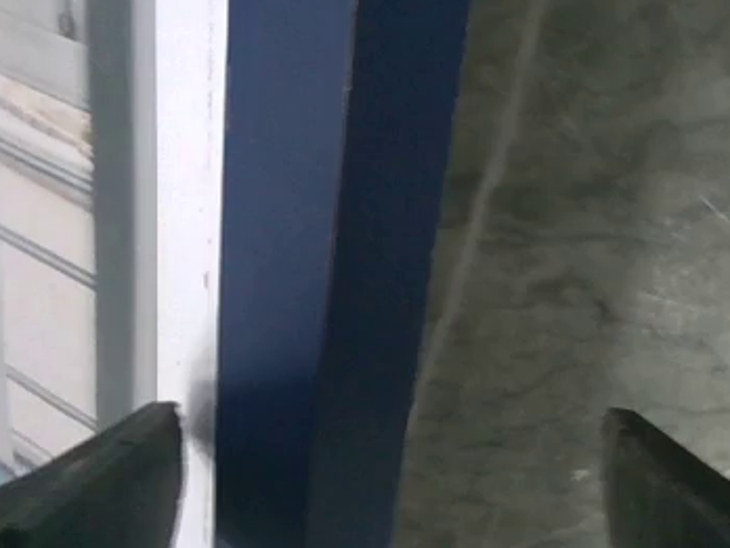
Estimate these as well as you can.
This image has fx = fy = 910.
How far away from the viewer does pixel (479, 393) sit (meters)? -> 0.240 meters
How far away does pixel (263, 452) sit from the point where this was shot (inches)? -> 5.3 inches
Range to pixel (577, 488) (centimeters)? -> 23.6 centimeters
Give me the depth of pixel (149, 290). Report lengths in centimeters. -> 15.8 centimeters
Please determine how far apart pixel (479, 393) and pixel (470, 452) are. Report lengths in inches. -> 0.8 inches
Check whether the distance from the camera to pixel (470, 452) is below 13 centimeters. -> no
